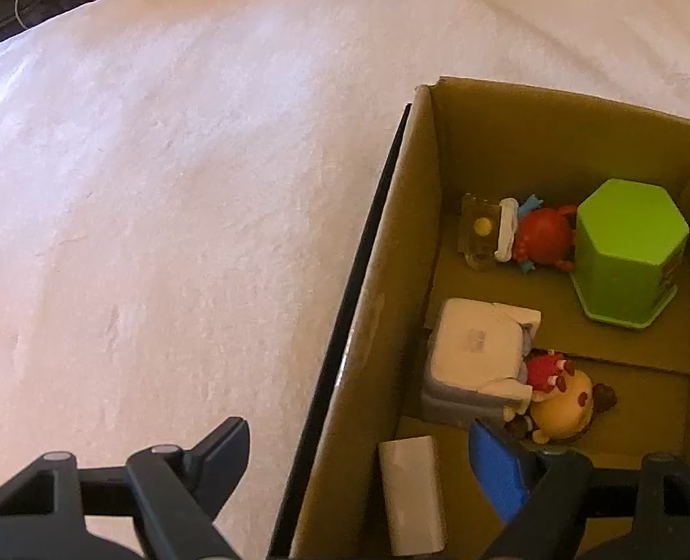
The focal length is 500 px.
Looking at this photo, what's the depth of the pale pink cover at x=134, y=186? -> 36.1 cm
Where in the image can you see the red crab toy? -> x=542, y=235
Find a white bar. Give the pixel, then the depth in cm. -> x=411, y=494, 17.3 cm
